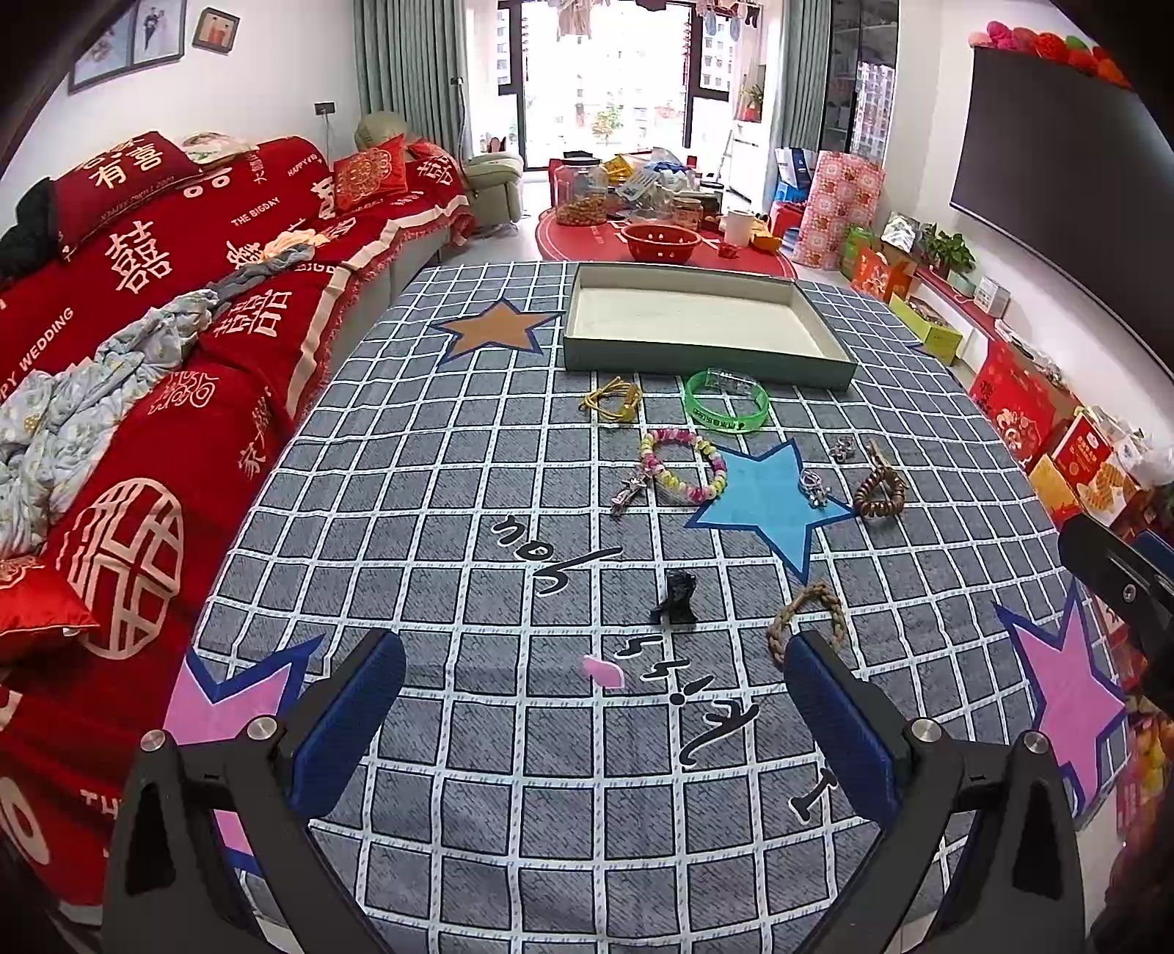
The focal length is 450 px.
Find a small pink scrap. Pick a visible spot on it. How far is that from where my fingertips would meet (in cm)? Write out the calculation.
Where the fingertips would meet: at (591, 620), depth ~ 13.1 cm
Small pink scrap: at (596, 671), depth ~ 22.4 cm
Forward = object depth - fingertip depth = 22.4 - 13.1 = 9.3 cm
Right of the fingertips ~ 0.3 cm
Down from the fingertips ~ 5.3 cm
Distance = sqrt(forward**2 + right**2 + down**2) = sqrt(9.3**2 + 0.3**2 + 5.3**2) = 10.7 cm
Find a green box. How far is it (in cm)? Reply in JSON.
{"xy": [939, 339], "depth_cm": 147.8}
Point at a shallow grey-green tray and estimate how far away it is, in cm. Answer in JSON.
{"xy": [662, 319], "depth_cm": 47.0}
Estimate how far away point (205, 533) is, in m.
0.61
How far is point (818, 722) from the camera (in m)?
0.08
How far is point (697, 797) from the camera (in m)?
0.18
